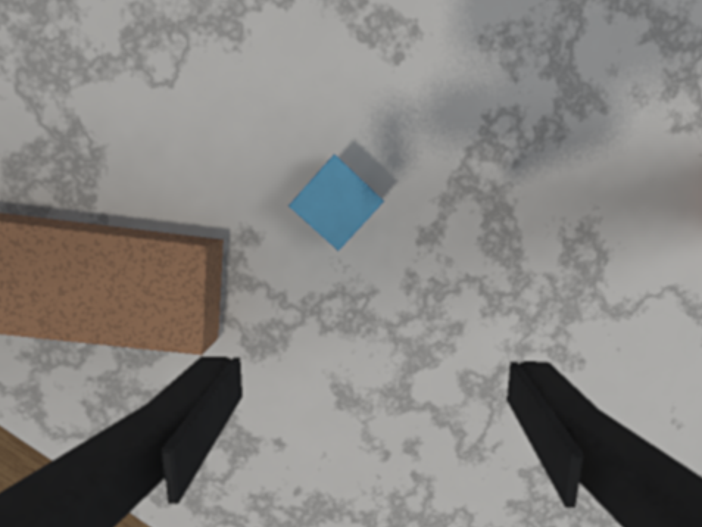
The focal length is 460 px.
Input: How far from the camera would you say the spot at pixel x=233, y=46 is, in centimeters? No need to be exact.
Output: 33cm.
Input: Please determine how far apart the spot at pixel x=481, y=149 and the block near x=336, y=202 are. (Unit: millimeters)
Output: 123mm.
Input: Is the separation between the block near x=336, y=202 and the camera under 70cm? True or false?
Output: True.
